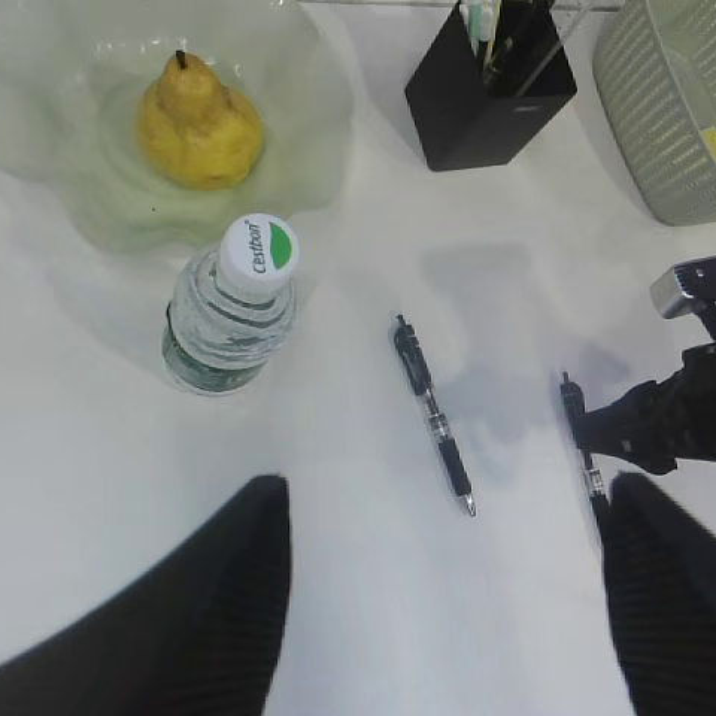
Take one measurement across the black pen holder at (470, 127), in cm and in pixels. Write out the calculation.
Actual size ≈ 9.9 cm
Opposite edges: (421, 64), (536, 133)
Size in the image = √((536 − 421)² + (133 − 64)²) = 134 px
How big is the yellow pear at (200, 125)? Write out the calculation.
Actual size ≈ 6.8 cm
Opposite edges: (163, 173), (231, 88)
Size in the image = √((231 − 163)² + (173 − 88)²) = 109 px
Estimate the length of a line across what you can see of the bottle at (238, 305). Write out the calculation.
Actual size ≈ 5.6 cm
Opposite edges: (178, 283), (291, 325)
Size in the image = √((291 − 178)² + (325 − 283)²) = 121 px
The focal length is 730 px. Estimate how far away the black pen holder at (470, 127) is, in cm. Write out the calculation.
Depth = focal length × actual size / size in the image = 730 × 9.9 / 134 = 53.9 cm
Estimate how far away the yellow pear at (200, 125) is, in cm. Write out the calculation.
Depth = focal length × actual size / size in the image = 730 × 6.8 / 109 = 45.5 cm
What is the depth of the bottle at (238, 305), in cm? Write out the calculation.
Depth = focal length × actual size / size in the image = 730 × 5.6 / 121 = 33.8 cm
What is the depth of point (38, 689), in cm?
6.4
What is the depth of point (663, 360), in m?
0.61
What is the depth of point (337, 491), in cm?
47.1
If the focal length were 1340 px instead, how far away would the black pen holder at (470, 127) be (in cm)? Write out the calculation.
Depth = focal length × actual size / size in the image = 1340 × 9.9 / 134 = 99.0 cm
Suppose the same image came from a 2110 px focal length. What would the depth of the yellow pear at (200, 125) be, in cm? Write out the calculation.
Depth = focal length × actual size / size in the image = 2110 × 6.8 / 109 = 131.6 cm
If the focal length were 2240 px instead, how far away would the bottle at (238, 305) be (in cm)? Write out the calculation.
Depth = focal length × actual size / size in the image = 2240 × 5.6 / 121 = 103.7 cm
